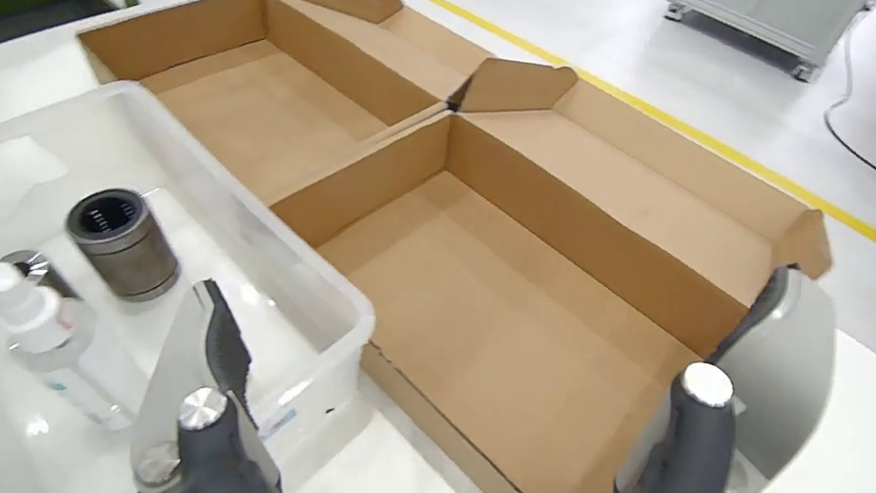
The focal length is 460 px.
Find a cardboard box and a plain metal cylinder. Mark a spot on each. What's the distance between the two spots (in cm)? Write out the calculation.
Cardboard box: at (542, 250), depth ≈ 42.9 cm
Plain metal cylinder: at (132, 278), depth ≈ 31.9 cm
Gap across the image ≈ 30.9 cm
Depth gap = 42.9 - 31.9 = 11.0 cm
Total distance = √(gap across the image² + depth gap²) = √(30.9² + 11.0²) = 32.8 cm
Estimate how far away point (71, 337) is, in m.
0.218
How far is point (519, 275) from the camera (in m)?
0.406
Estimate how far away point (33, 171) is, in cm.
32.7
